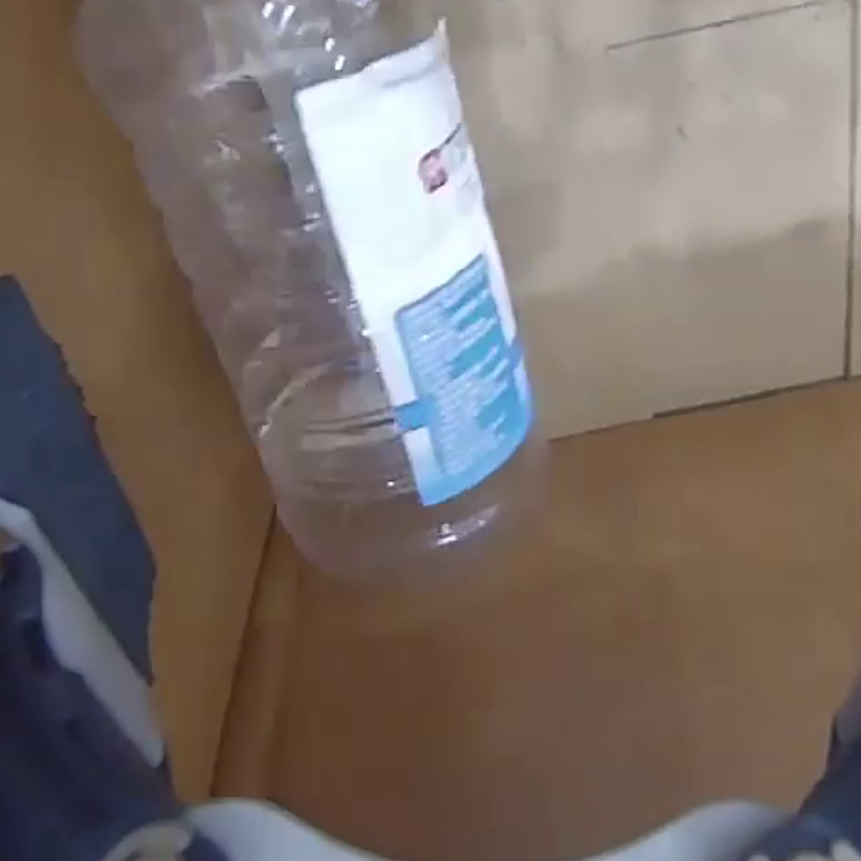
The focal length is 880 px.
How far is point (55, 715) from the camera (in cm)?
7.4
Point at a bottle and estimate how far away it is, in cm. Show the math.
Position in the image: (261, 46)
Edge pixels: (144, 174), (446, 42)
Size in the image = √((446 - 144)² + (174 - 42)²) = 330 px
Physical size ≈ 6.0 cm
Depth = focal length · physical size / size in the image = 880 · 6.0 / 330 = 16.0 cm
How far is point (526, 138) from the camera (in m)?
0.222
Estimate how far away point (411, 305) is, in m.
0.166
